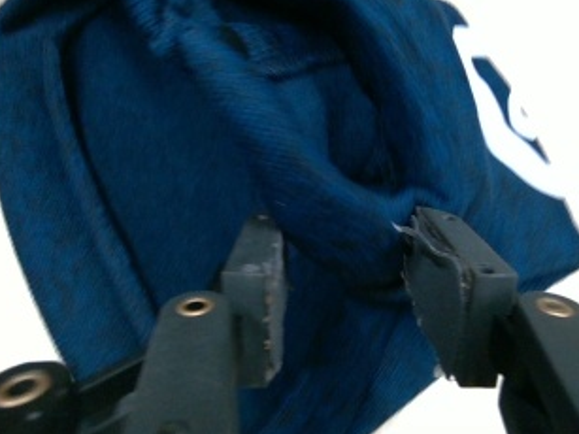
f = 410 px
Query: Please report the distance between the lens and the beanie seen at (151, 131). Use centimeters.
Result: 17.3 centimetres
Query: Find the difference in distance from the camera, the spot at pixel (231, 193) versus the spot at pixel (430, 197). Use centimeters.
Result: 5.2 centimetres
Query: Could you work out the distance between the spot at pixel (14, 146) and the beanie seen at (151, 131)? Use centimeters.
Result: 4.8 centimetres
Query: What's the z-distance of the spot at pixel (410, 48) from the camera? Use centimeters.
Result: 11.3 centimetres
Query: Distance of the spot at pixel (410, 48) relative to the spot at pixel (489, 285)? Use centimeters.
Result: 7.4 centimetres
